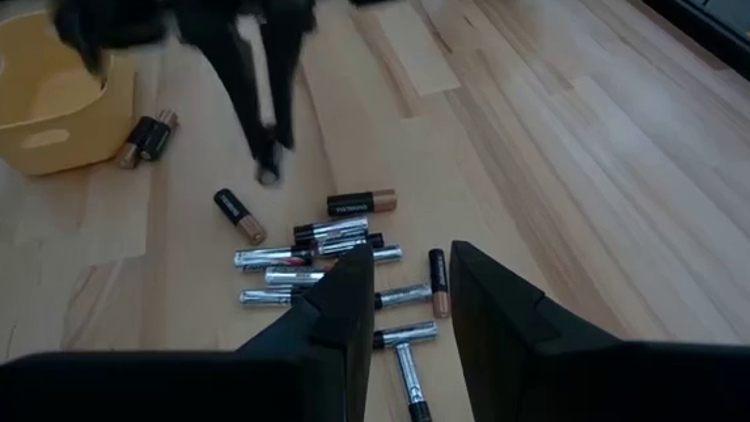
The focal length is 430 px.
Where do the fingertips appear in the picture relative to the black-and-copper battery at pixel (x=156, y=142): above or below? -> below
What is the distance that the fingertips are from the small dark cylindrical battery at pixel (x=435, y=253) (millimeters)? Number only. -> 170
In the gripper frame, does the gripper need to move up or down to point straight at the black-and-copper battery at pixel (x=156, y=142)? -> down
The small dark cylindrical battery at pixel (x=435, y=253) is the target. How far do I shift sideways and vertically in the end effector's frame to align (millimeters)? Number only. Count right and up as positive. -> [35, -79]
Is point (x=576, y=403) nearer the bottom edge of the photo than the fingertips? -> yes
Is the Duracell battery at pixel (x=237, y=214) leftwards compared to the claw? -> yes
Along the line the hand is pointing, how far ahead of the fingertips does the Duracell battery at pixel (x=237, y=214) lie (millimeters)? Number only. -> 169
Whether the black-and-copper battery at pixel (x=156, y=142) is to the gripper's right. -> no
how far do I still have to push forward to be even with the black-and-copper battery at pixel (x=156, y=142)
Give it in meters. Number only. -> 0.232
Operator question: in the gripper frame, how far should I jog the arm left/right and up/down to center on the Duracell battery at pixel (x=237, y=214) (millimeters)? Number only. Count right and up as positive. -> [-96, -63]
